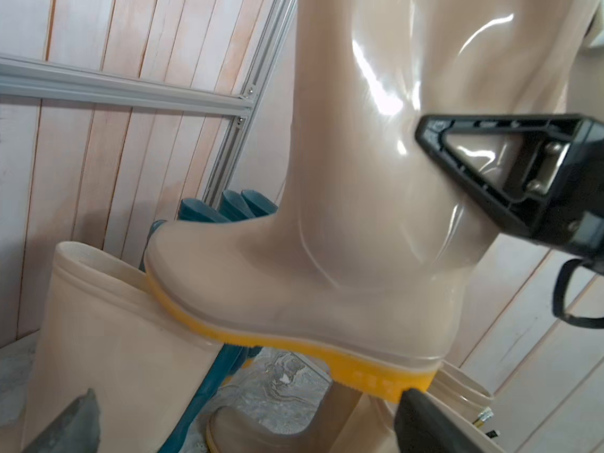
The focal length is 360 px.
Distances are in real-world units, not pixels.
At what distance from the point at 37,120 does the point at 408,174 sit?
0.415 m

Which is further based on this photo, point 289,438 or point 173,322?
point 289,438

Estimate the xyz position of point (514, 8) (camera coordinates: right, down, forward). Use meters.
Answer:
(0.112, -0.110, 0.204)

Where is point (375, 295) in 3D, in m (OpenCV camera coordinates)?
(0.043, 0.039, 0.233)

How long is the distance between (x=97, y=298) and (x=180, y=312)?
2.49 inches

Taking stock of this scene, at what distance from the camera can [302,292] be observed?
0.235 m

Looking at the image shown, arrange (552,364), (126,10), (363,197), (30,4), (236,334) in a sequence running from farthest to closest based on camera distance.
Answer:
1. (552,364)
2. (126,10)
3. (30,4)
4. (236,334)
5. (363,197)

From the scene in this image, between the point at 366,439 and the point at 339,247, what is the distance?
0.214 metres

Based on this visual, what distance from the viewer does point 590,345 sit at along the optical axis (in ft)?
2.141

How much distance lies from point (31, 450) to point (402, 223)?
191mm

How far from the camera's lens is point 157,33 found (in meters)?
0.465

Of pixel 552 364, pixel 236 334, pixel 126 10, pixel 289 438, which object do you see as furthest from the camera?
pixel 552 364

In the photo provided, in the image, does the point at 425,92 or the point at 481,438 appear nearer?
the point at 425,92

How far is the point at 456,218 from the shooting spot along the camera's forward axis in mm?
228

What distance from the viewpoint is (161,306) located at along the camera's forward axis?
24.1 centimetres

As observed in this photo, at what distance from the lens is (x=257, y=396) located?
61.0cm

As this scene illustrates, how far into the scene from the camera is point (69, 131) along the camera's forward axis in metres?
0.417

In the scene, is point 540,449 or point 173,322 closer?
point 173,322

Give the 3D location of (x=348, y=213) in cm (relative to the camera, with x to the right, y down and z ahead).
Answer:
(2.5, -0.7, 21.0)

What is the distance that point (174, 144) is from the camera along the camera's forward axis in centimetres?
61.3

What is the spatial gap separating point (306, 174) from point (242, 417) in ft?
1.383

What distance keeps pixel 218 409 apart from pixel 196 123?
0.453 metres

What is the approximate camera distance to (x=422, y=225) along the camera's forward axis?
221 millimetres
